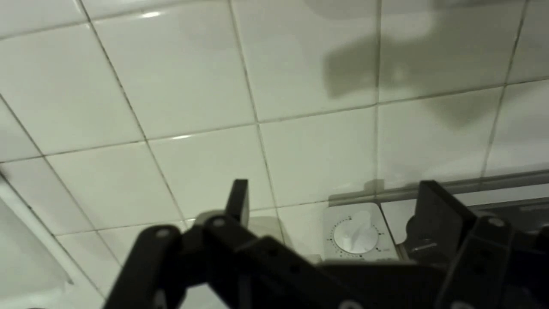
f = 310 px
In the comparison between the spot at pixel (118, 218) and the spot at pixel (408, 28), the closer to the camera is the spot at pixel (408, 28).
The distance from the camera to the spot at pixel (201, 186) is 34.5 centimeters.
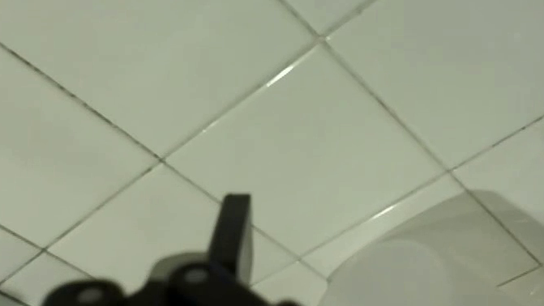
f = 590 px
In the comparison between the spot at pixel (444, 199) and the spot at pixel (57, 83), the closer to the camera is the spot at pixel (57, 83).
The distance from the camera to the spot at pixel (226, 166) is 32.6 centimeters.
